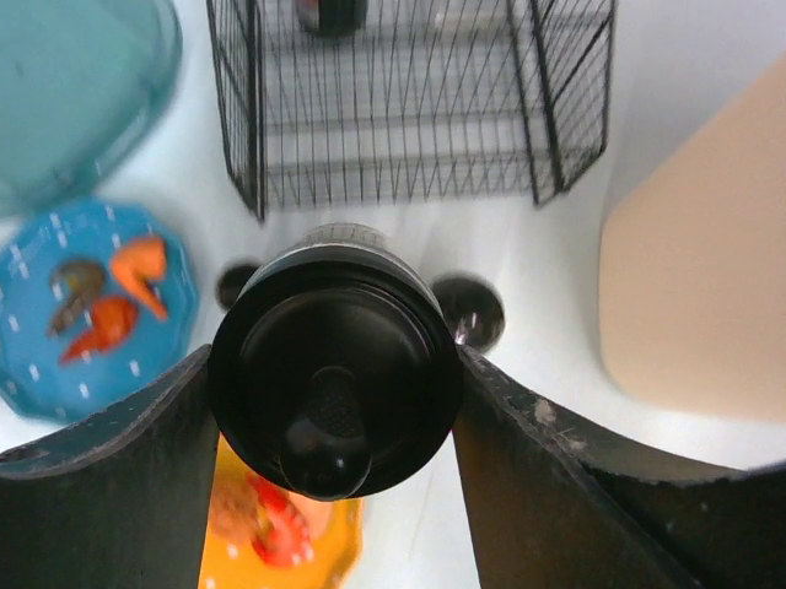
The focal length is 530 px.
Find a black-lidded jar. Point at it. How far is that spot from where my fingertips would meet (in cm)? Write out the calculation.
Where the fingertips would meet: pixel (336, 357), depth ≈ 14.9 cm
Black-lidded jar: pixel (335, 368), depth ≈ 12.2 cm
Forward = object depth − fingertip depth = 12.2 − 14.9 = -2.7 cm
Right of the fingertips ≈ 0.0 cm
Down from the fingertips ≈ -0.1 cm
Total distance = √(forward² + right² + down²) = √((-2.7)² + 0.0² + (-0.1)²) = 2.7 cm
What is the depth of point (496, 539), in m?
0.101
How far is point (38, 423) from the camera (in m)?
0.448
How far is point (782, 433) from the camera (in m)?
0.421
